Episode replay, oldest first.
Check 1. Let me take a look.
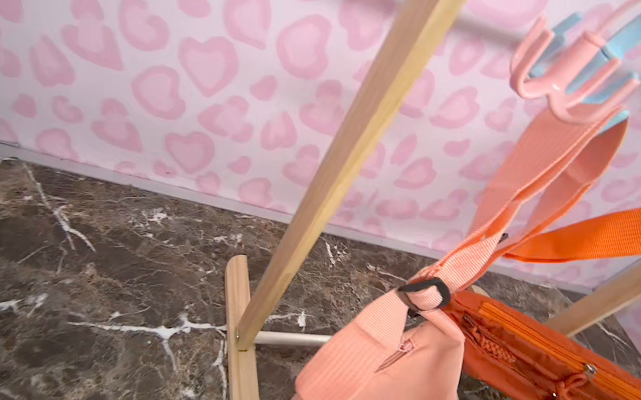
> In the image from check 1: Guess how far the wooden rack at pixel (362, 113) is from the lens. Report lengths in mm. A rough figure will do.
212 millimetres from the camera.
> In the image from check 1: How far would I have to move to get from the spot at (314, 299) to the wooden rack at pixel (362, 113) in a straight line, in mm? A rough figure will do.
The distance is about 345 millimetres.
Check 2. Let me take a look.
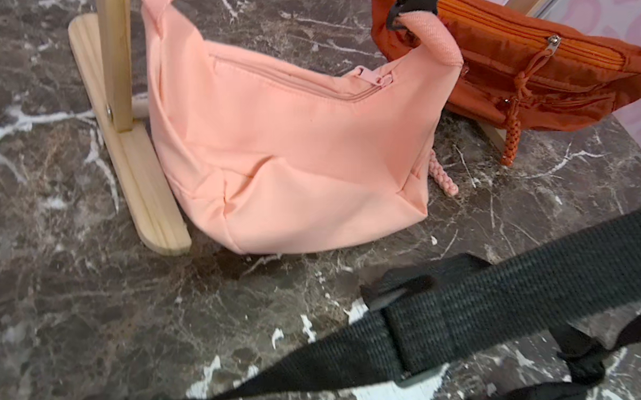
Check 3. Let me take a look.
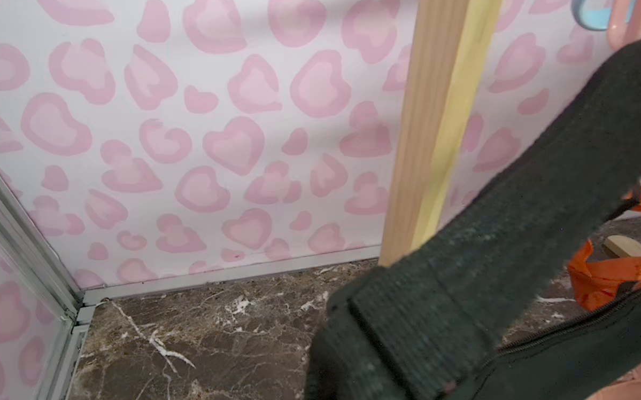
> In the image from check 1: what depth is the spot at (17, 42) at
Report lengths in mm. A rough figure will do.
It's roughly 395 millimetres from the lens.
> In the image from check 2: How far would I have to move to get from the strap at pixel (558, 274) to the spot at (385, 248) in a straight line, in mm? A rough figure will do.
199 millimetres
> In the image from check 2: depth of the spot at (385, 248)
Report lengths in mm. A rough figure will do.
I'd say 323 millimetres.
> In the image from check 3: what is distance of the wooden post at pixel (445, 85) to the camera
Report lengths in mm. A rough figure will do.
130 millimetres, roughly.
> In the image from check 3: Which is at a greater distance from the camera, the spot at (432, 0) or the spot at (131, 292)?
Probably the spot at (131, 292).
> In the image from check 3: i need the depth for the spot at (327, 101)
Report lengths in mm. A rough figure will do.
Roughly 424 millimetres from the viewpoint.
